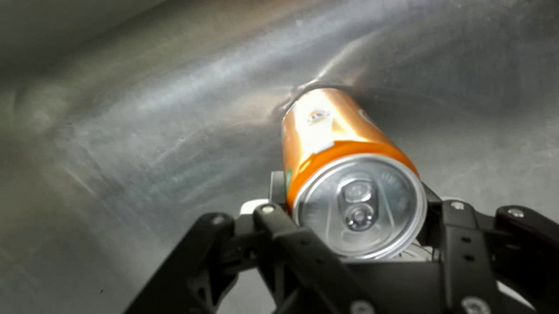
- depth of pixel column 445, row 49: 20 centimeters
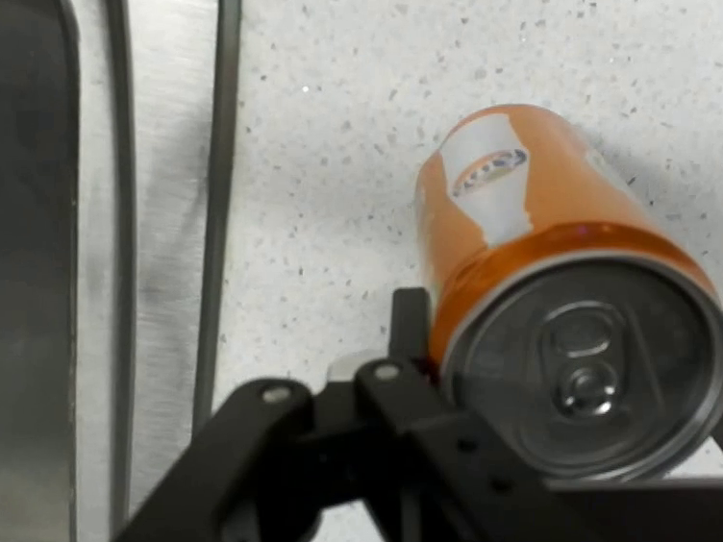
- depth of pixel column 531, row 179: 15 centimeters
